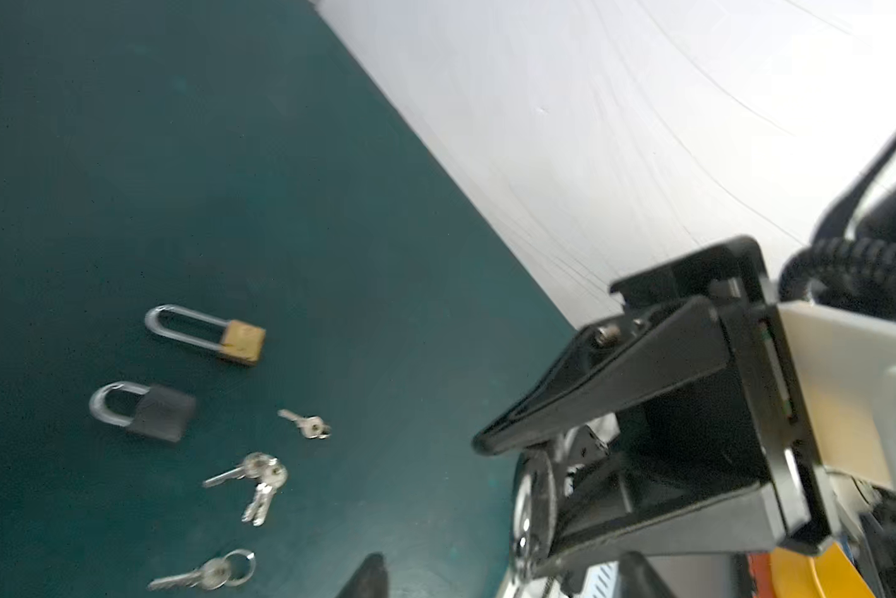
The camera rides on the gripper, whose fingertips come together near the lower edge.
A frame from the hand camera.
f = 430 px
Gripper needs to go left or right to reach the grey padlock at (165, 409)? Left.
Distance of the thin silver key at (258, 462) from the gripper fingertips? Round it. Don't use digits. Twenty-eight centimetres.
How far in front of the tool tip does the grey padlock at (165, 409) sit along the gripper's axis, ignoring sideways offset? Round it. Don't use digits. Seventeen centimetres.
